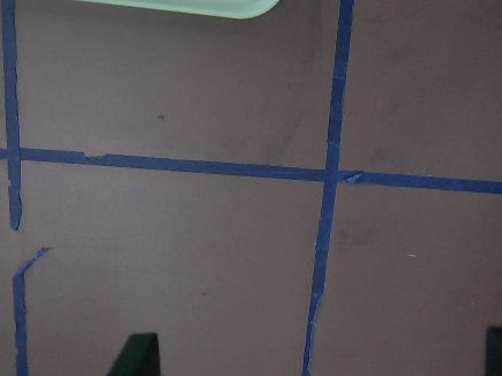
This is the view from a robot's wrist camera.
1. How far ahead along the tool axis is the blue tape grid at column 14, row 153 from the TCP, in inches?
10 inches
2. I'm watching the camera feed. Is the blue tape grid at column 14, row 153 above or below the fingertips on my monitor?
Above
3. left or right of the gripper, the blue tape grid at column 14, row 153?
Left
